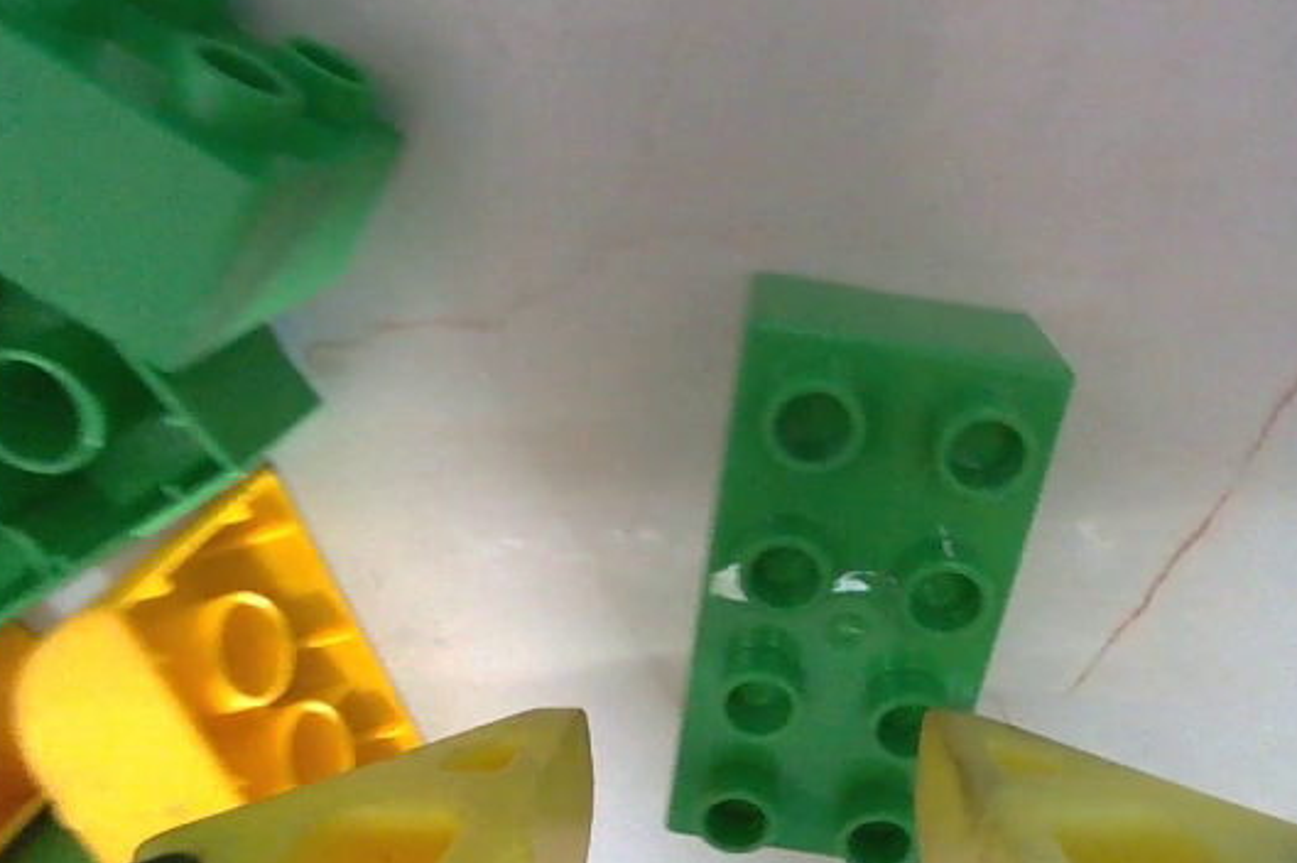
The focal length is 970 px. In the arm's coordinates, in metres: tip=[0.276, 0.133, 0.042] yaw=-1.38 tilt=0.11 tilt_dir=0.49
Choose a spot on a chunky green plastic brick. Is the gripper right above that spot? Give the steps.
Chunky green plastic brick: pixel (898, 418)
Going straight down, the gripper lands at: (758, 712)
Gap right in the picture ≈ 0.013 m
Gap up in the picture ≈ 0.032 m
Picture right, in the arm's axes = (cos(yaw), sin(yaw)) = (cos(-1.38), sin(-1.38)) = (0.190, -0.982)
Picture up, in the arm's axes = (-sin(yaw), cos(yaw)) = (0.982, 0.190)
Move = gap right * picture right + gap up * picture up = 0.013 * (0.190, -0.982) + 0.032 * (0.982, 0.190) = (0.034, -0.007) m
Target = tip + move = (0.276, 0.133) + (0.034, -0.007) = (0.310, 0.126) m
Length of the move = sqrt(0.034^2 + (-0.007)^2) = 0.035 m
Lined up (within 0.02 m)? 0.035 >= 0.02, so no
